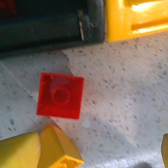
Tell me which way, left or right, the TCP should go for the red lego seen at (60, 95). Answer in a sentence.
The answer is left.

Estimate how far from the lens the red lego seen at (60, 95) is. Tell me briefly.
About 13.0 cm from the camera.

